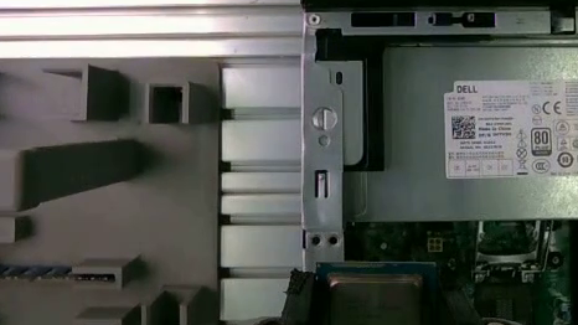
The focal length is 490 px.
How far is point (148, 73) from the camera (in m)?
0.37
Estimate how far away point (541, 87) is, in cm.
21.6
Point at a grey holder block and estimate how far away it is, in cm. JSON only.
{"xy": [4, 179], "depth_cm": 22.6}
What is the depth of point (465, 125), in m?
0.21
